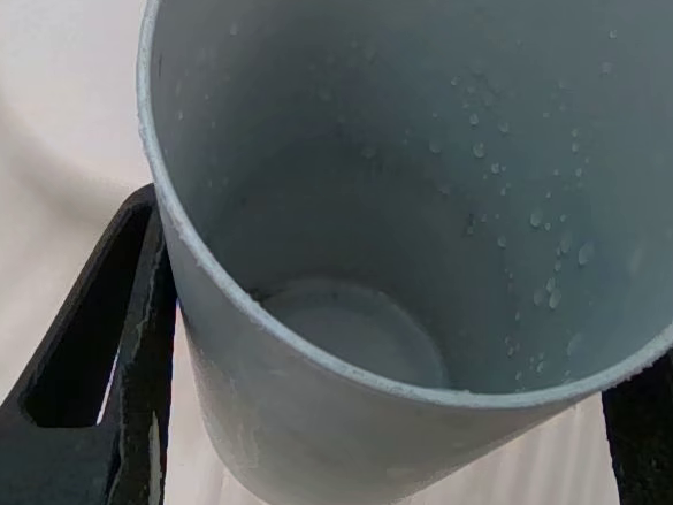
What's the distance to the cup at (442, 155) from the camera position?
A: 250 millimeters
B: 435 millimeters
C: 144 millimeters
C: 144 millimeters
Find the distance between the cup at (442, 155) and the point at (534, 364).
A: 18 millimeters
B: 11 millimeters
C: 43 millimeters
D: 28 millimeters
C: 43 millimeters
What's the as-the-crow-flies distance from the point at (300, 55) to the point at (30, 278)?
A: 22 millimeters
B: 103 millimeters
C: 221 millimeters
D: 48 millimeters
C: 221 millimeters
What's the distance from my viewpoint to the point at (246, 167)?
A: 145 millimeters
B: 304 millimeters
A: 145 millimeters
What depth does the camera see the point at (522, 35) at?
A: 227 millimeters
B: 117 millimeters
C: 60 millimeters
B: 117 millimeters
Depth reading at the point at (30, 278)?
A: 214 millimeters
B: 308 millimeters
B: 308 millimeters
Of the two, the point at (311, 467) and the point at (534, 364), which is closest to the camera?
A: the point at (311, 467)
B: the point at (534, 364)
A: the point at (311, 467)
